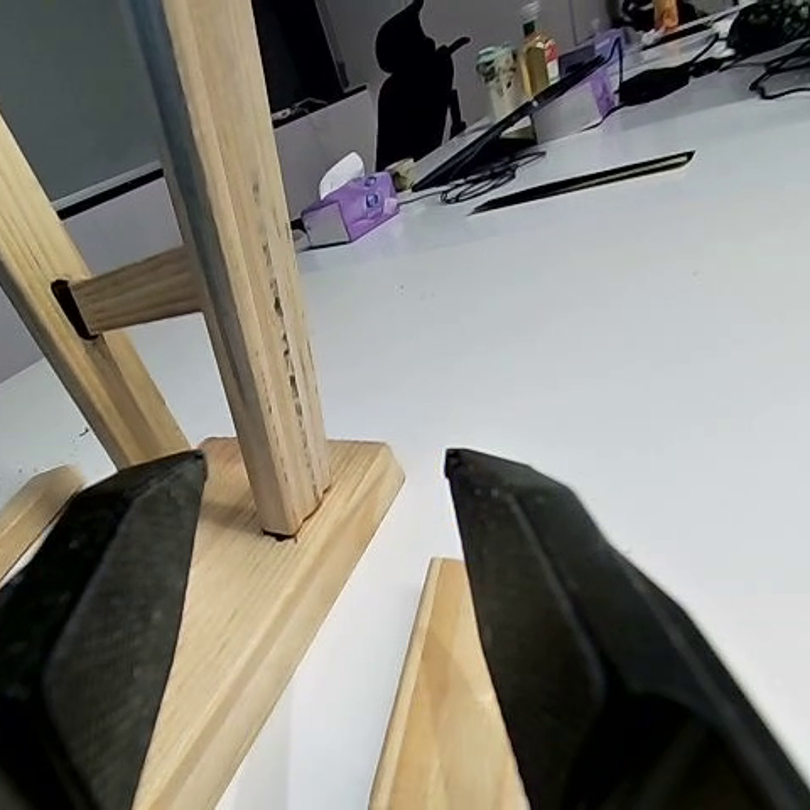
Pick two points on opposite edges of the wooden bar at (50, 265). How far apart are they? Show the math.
Real size: about 3.5 cm
Edges: (7, 291), (76, 251)
Size in the image = sqrt((76 - 7)^2 + (291 - 251)^2) = 80 px
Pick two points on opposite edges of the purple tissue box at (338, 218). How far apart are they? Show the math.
Real size: about 14.1 cm
Edges: (309, 236), (393, 186)
Size in the image = sqrt((393 - 309)^2 + (236 - 186)^2) = 98 px
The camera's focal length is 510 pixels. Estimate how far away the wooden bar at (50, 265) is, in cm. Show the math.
Depth = focal length * real size / size in the image = 510 * 3.5 / 80 = 22.3 cm
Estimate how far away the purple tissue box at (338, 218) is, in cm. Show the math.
Depth = focal length * real size / size in the image = 510 * 14.1 / 98 = 73.4 cm
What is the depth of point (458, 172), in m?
0.806
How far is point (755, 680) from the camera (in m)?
0.129
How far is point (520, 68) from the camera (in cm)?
99.4
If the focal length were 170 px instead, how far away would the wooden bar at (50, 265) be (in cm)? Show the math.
Depth = focal length * real size / size in the image = 170 * 3.5 / 80 = 7.4 cm
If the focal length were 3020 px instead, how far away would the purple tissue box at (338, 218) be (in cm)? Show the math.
Depth = focal length * real size / size in the image = 3020 * 14.1 / 98 = 434.5 cm
